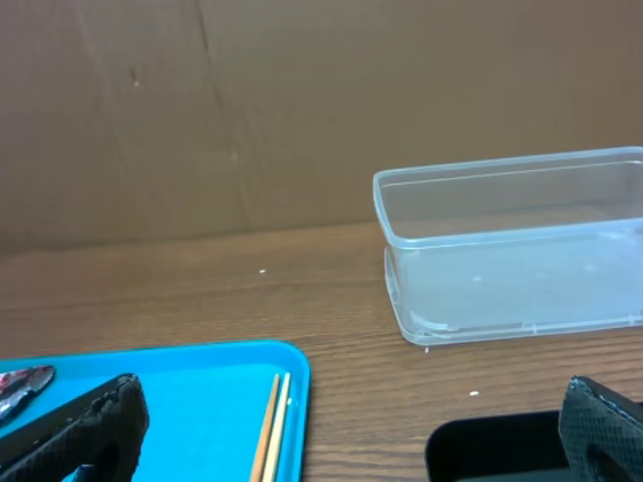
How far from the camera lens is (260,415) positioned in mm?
328

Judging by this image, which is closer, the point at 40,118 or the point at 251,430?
the point at 251,430

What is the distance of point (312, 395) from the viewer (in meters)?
0.34

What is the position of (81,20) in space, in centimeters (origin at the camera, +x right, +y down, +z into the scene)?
(-28.1, -25.8, 52.4)

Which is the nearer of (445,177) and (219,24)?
(445,177)

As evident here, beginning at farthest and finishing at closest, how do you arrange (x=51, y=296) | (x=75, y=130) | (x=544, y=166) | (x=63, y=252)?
(x=63, y=252)
(x=75, y=130)
(x=51, y=296)
(x=544, y=166)

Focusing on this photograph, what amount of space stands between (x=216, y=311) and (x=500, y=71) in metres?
0.44

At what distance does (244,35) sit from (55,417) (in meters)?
0.52

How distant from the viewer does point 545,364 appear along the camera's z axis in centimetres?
33.5

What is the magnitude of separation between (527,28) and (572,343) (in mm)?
367

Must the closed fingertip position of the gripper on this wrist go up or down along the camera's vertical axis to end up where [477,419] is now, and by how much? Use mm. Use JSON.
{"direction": "down", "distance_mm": 69}

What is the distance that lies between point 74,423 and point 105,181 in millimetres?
620

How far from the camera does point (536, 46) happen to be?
50.2cm

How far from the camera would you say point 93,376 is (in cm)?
39.7

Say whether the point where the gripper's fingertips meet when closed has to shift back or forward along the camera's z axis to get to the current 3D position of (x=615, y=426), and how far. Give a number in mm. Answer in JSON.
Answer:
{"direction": "back", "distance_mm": 23}

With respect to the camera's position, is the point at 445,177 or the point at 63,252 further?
the point at 63,252

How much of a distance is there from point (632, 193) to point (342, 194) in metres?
0.36

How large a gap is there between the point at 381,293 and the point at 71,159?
0.46 metres

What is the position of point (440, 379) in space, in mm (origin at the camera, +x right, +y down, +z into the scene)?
(94, 110, 339)

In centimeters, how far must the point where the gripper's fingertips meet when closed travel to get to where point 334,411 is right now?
24.9

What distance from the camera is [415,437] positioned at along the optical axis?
296 millimetres

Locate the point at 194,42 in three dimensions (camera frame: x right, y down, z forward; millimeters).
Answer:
(-150, -238, 527)

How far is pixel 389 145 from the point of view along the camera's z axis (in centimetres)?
57.4

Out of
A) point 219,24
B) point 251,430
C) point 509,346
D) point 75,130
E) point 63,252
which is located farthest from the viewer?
point 63,252

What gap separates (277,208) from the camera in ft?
2.07

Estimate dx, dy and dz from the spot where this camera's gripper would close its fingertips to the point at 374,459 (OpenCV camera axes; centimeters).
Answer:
(2.9, 11.0, 19.0)

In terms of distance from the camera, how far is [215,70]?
541mm
